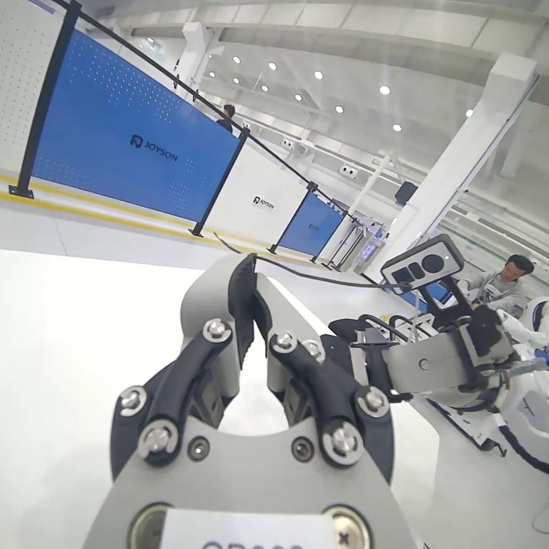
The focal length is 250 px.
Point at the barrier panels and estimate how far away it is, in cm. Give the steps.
Position in the image: (120, 145)
Edges: (50, 101), (230, 159)
Size in pixels = √((230 - 50)² + (159 - 101)²) = 189 px
Physical size ≈ 145.1 cm
Distance from the camera = focal length · physical size / size in pixels = 250 · 145.1 / 189 = 191.9 cm
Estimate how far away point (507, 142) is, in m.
3.58
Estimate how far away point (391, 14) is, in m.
3.30
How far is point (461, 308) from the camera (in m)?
0.23
